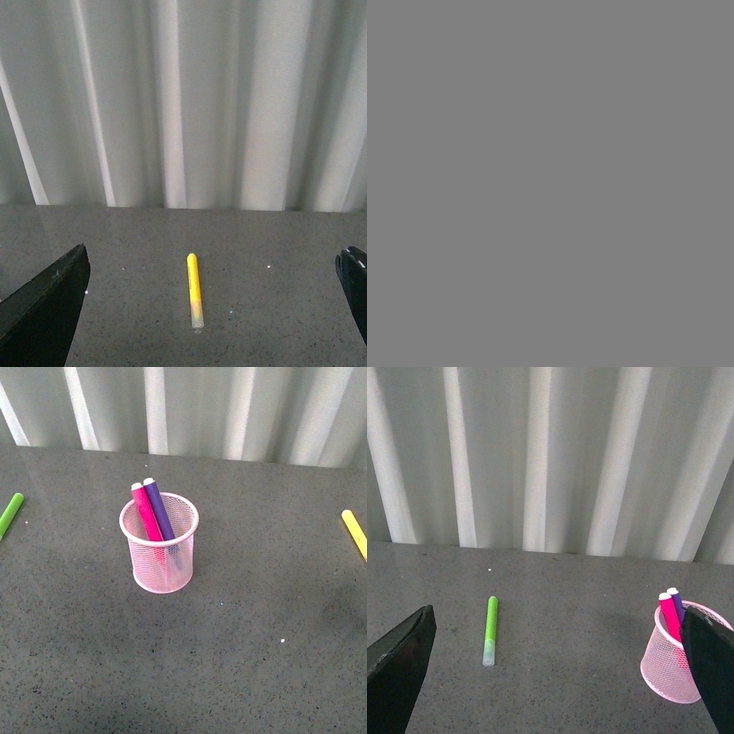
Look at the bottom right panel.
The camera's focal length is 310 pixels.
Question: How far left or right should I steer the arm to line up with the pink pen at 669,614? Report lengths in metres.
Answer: 0.165 m to the right.

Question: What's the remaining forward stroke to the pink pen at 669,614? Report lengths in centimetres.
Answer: 20.6 cm.

